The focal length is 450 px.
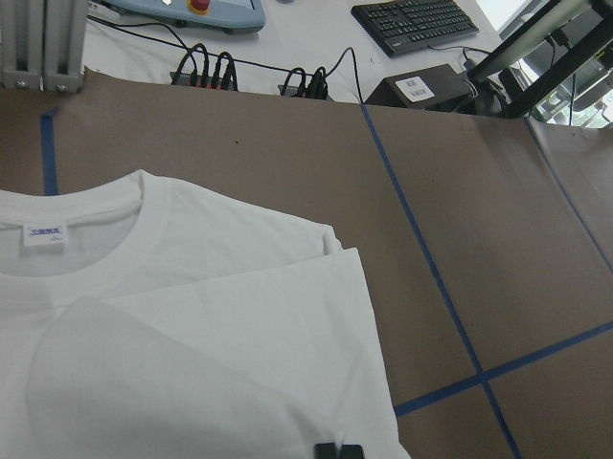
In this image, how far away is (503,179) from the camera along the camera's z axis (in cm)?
72.1

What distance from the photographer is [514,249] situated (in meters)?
0.639

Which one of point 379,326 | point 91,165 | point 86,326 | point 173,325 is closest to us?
point 86,326

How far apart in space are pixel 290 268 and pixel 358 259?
7.7 cm

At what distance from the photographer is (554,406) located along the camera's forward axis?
0.520 meters

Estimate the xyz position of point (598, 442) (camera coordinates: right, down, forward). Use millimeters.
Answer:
(344, 249, 523)

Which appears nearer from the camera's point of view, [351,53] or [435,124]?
[435,124]

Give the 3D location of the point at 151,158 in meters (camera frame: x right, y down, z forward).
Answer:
(-0.154, -0.073, 0.441)

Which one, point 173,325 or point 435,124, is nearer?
point 173,325

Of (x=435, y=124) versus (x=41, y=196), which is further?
(x=435, y=124)

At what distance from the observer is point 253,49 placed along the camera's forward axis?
76.7 centimetres

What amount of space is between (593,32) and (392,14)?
42.5 cm

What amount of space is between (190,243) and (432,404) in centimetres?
28.7

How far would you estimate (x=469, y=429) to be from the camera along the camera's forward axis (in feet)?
1.479

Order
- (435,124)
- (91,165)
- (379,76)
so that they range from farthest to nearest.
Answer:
(379,76) → (435,124) → (91,165)

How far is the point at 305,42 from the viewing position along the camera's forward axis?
0.848 meters

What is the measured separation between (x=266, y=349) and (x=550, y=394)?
14.23 inches

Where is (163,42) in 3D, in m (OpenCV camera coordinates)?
(-0.219, -0.289, 0.677)

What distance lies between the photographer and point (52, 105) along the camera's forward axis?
16.48 inches

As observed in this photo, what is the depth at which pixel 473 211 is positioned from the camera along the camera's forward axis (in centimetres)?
64.0

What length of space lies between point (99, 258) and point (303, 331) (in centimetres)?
19.0

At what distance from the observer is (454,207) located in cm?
62.4

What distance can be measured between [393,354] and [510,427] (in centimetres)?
15.6
